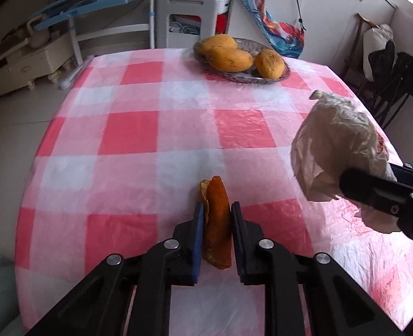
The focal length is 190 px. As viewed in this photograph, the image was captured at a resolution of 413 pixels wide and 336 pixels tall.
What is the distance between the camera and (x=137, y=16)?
0.883m

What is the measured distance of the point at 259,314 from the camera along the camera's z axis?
92 mm

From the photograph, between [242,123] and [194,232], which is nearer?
[194,232]

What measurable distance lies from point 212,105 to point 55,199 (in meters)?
0.181

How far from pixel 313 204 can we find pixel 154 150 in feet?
0.474

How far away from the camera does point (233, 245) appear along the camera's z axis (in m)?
0.120

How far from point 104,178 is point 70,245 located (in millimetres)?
62

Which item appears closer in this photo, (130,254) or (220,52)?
(130,254)

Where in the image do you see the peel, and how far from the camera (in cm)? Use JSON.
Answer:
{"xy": [216, 225], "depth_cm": 11.4}

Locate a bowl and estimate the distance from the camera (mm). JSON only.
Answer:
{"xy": [284, 73], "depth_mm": 232}

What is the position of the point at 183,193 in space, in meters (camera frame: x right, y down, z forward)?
(-0.017, 0.019, 0.138)

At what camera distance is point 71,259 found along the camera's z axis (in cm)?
9.7

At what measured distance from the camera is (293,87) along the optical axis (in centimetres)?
24.3

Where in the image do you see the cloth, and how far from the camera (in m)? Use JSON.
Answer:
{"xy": [130, 132], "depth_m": 0.165}

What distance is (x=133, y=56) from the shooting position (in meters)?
0.244

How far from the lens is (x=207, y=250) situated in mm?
107

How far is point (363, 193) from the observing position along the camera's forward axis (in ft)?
0.247

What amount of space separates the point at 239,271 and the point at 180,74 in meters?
0.231

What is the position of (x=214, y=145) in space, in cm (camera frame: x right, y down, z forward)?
(0.7, -2.0, 16.7)

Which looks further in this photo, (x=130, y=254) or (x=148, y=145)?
(x=148, y=145)

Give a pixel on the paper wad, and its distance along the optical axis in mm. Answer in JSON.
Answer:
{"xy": [335, 148], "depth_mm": 89}
